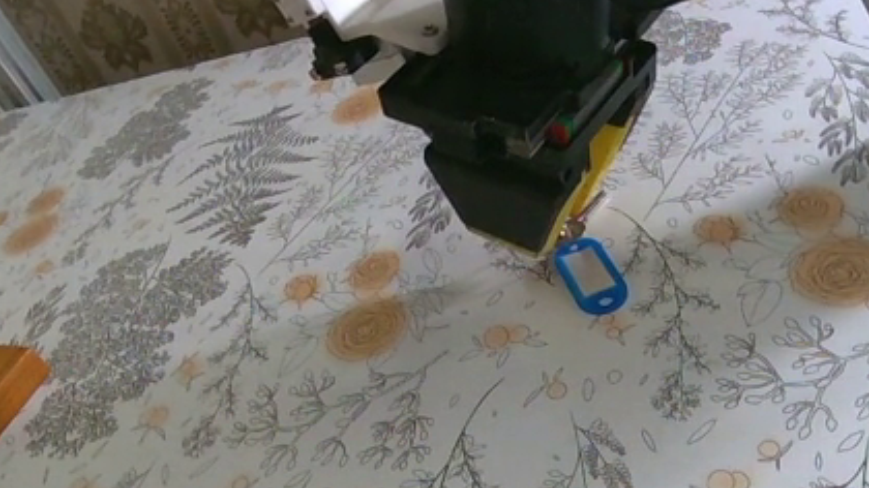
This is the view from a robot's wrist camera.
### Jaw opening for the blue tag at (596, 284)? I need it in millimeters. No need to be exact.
22

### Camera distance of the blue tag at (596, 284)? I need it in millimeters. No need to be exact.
345

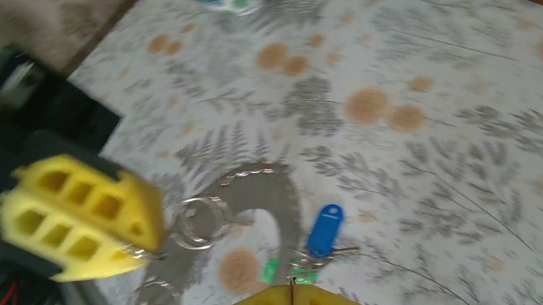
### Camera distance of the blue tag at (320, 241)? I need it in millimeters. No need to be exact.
301

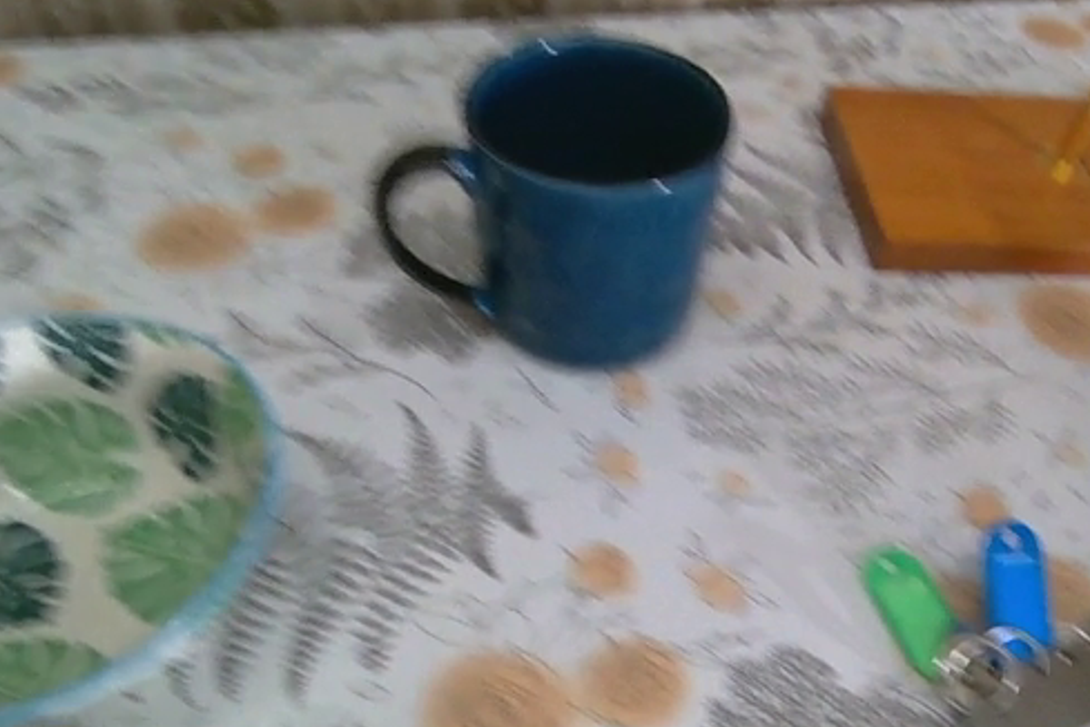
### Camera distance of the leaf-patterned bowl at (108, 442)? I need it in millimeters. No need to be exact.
260

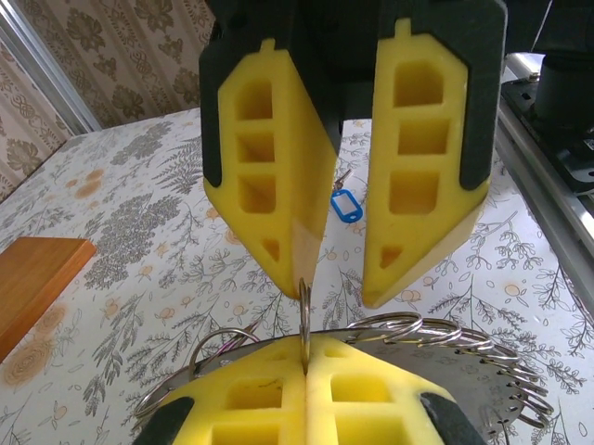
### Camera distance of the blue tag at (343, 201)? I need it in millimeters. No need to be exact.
355

